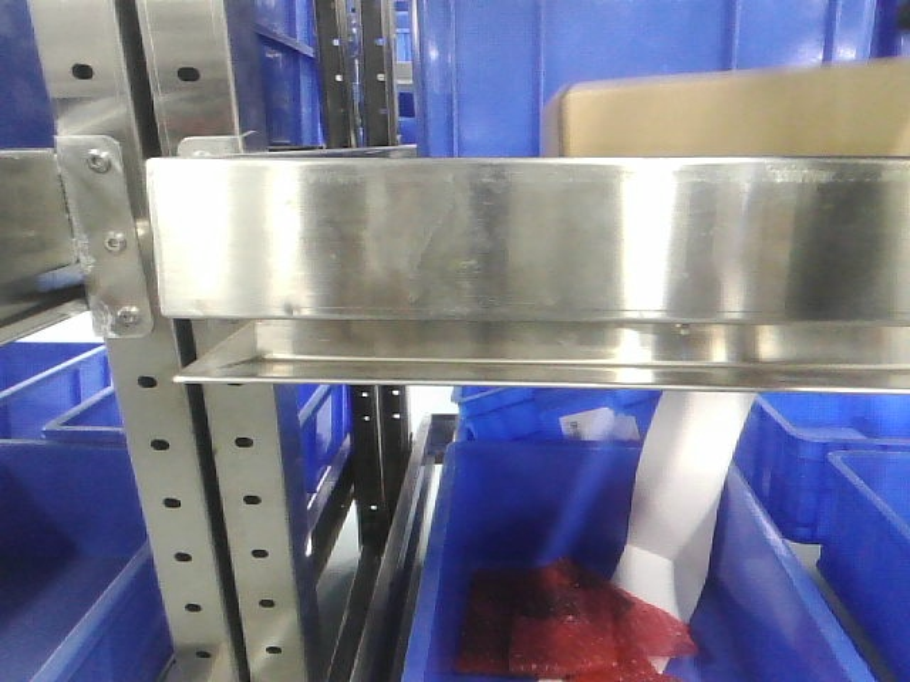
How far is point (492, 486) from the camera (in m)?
0.93
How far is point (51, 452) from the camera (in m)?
0.95
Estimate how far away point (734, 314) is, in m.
0.30
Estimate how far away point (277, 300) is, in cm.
30.6
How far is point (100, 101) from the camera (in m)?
0.40
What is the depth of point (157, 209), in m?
0.30
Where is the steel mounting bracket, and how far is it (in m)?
(100, 201), 0.424 m
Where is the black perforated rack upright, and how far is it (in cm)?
(357, 41), 101.4 cm
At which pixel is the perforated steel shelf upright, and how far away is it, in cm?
(209, 485), 51.0 cm
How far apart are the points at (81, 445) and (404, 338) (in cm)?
79.9
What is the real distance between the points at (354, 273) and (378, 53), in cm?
83.7
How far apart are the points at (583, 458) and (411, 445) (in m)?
0.45
